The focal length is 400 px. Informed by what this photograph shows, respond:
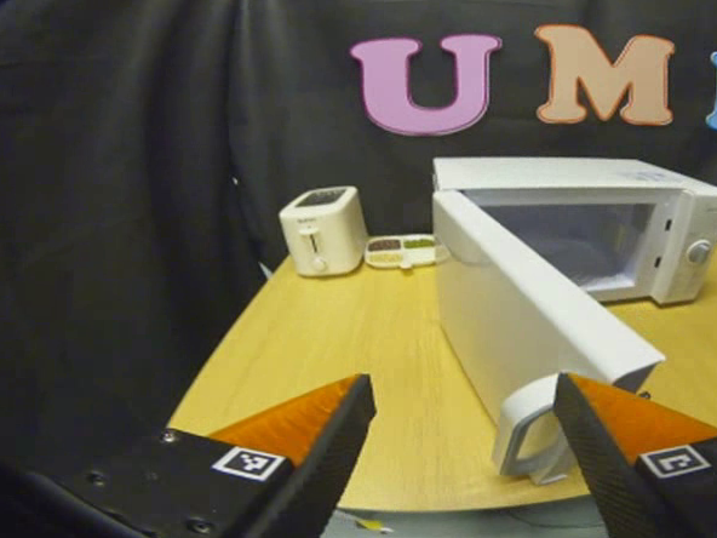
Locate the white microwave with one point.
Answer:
(642, 221)

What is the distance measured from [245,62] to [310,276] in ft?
1.81

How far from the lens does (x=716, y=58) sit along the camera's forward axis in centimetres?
45.4

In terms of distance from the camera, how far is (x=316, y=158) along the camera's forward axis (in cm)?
83.3

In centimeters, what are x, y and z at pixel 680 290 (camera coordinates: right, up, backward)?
(47.2, -4.8, -43.1)

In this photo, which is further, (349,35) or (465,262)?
(349,35)

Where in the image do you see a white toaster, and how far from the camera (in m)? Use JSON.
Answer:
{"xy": [323, 229], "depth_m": 0.680}

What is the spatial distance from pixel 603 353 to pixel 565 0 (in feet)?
2.67

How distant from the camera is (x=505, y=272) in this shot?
25.3 centimetres

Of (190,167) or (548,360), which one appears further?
(190,167)

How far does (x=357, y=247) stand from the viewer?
0.76 meters

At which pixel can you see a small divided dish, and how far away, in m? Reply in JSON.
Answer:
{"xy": [405, 250], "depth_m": 0.797}

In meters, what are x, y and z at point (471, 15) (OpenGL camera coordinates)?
(0.188, 0.574, -0.591)

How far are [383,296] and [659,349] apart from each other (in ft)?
1.45

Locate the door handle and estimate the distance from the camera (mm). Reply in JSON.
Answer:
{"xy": [518, 422], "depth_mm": 195}

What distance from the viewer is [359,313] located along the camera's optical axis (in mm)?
612

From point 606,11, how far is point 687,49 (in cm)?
22.0

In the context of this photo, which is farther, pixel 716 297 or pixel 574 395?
pixel 716 297

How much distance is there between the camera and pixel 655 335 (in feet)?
1.38

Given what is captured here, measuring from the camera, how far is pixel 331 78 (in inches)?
28.41

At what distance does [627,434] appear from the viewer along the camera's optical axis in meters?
0.08
